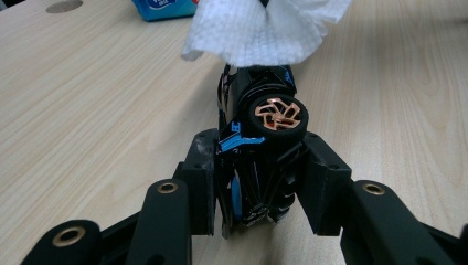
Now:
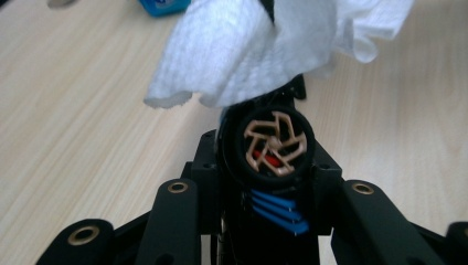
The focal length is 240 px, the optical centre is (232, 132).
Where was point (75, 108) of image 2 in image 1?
[51, 88]
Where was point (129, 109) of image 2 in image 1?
[109, 90]
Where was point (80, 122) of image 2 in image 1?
[53, 99]
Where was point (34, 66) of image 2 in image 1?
[18, 54]
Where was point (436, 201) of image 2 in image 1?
[428, 172]
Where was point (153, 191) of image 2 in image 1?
[120, 162]
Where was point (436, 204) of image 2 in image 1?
[429, 175]
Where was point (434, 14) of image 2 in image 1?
[405, 26]
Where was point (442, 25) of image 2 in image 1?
[413, 33]
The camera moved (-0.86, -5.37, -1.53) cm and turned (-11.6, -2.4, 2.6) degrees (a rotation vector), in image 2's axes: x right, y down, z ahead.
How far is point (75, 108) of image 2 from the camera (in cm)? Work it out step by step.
In image 1: (51, 88)
Lens distortion: small
With the camera's turn undone = (51, 88) rotated by (11.6, 2.4, -2.6) degrees = (54, 46)
Disparity in y = 46 − 108 = -62 px
Pixels from centre = 46 − 132 = -86 px
Depth = (focal length × move down − pixels from centre × move ahead) ÷ disparity = (240 × (-5.37) − (-86) × (-1.53)) ÷ (-62) = (-1288.8 − 131.58) ÷ (-62) = -1420.38 ÷ (-62) = 22.9 cm
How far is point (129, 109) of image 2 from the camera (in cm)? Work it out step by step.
In image 1: (109, 90)
Lens distortion: small
With the camera's turn undone = (109, 90) rotated by (11.6, 2.4, -2.6) degrees = (112, 45)
Disparity in y = 45 − 109 = -64 px
Pixels from centre = 45 − 132 = -87 px
Depth = (focal length × move down − pixels from centre × move ahead) ÷ disparity = (240 × (-5.37) − (-87) × (-1.53)) ÷ (-64) = (-1288.8 − 133.11) ÷ (-64) = -1421.91 ÷ (-64) = 22.2 cm
